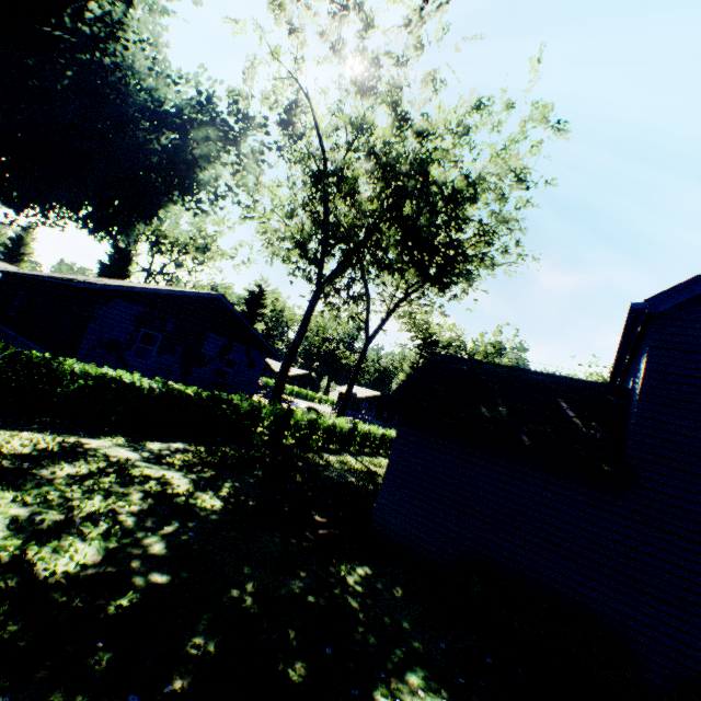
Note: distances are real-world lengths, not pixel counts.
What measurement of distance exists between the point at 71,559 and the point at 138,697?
8.11 ft

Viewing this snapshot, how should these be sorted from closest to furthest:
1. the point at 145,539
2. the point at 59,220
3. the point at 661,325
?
1. the point at 145,539
2. the point at 661,325
3. the point at 59,220

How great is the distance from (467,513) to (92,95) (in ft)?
83.6

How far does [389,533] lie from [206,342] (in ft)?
49.6

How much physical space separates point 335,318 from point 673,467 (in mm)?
23134

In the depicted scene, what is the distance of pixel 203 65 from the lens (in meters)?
16.4

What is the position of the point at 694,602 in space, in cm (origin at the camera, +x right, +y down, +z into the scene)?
(597, 437, 607)

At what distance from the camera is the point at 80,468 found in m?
7.85

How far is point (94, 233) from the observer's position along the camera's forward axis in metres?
21.1

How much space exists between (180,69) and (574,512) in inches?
872

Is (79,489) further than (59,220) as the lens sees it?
No

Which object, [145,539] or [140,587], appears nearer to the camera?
[140,587]

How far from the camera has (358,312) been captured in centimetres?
2850

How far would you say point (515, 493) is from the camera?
7.93 m

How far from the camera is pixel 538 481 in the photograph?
7.77 m

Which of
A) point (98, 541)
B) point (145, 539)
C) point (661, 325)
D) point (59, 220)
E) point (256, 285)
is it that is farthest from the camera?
point (256, 285)

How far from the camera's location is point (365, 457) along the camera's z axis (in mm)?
22422

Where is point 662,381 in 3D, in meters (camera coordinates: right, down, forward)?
(6.33, 0.63, 7.12)

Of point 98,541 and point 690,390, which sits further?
point 690,390

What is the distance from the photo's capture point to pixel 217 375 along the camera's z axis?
2086cm

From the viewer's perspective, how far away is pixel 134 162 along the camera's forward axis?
18.0 metres

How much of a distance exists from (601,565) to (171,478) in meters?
9.79

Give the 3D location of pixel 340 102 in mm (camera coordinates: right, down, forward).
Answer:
(-592, -14112, 19938)
